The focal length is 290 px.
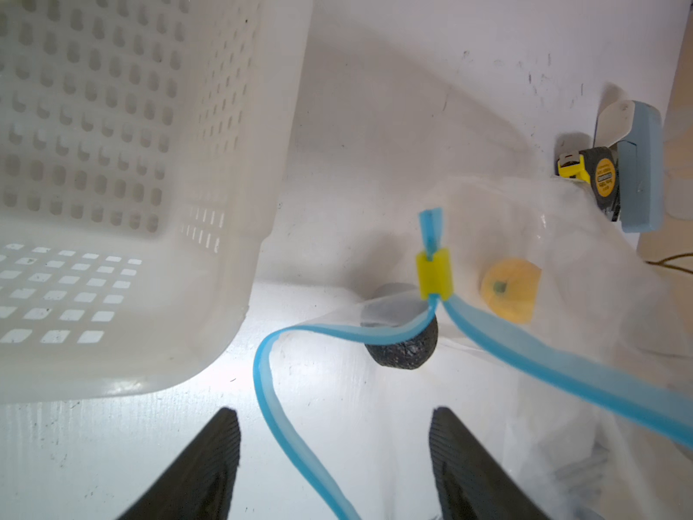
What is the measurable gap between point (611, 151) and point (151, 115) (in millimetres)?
495

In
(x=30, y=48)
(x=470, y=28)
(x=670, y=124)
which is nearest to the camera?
(x=30, y=48)

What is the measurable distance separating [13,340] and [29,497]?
0.537ft

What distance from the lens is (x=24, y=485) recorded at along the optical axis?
6.83 inches

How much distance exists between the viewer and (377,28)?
235 millimetres

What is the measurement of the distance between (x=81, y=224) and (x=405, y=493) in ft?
1.245

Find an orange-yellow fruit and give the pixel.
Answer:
(510,290)

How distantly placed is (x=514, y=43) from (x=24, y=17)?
0.387 m

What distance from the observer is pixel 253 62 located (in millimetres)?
109

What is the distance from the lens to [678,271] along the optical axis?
1.606 ft

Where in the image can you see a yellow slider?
[434, 274]

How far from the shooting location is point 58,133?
15.8 cm

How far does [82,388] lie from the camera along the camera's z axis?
0.315ft

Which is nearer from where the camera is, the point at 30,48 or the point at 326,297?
the point at 30,48

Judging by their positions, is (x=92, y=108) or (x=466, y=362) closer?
(x=92, y=108)

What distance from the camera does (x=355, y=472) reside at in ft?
0.948

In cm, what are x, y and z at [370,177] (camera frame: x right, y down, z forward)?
(2.0, -6.6, 25.1)

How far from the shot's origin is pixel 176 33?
176 mm

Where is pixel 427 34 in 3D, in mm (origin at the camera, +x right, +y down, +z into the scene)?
(71, -185, 257)
